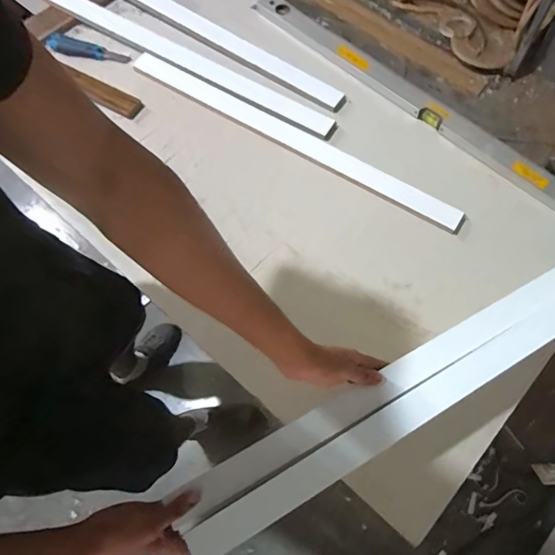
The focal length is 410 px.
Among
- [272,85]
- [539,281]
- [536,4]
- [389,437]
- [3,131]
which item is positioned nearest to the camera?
[3,131]

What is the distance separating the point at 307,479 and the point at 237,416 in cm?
96.8

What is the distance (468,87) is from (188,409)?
1.831 m

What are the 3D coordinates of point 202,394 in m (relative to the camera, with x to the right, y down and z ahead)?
(-0.258, 0.419, 1.469)

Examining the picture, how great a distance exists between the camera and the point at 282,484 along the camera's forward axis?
1.670 ft

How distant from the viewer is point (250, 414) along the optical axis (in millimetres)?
1441

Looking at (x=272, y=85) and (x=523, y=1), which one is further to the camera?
(x=523, y=1)

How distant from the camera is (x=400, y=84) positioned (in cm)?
86.1

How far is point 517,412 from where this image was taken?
4.447 ft

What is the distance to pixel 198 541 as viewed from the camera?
0.483m

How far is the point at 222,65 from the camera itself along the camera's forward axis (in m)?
0.940

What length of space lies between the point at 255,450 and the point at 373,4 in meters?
2.316

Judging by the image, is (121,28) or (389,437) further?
(121,28)

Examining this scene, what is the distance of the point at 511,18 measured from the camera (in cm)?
190.9

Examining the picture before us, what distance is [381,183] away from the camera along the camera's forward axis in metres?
0.793

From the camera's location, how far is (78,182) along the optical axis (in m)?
0.413

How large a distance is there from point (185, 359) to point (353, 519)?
794 mm

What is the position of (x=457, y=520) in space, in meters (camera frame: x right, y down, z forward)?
(0.577, 0.784, 1.203)

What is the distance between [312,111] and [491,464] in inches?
47.89

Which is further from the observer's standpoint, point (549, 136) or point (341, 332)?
point (549, 136)

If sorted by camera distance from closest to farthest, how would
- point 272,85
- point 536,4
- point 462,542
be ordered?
point 272,85 → point 462,542 → point 536,4

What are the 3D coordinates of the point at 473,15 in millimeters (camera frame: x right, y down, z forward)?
(932, -1231, 1940)

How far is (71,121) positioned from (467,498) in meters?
1.436
